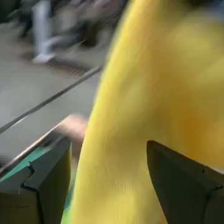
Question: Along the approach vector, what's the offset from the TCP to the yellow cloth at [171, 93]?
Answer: 1.2 centimeters ahead.

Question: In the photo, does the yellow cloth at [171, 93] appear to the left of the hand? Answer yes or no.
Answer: no

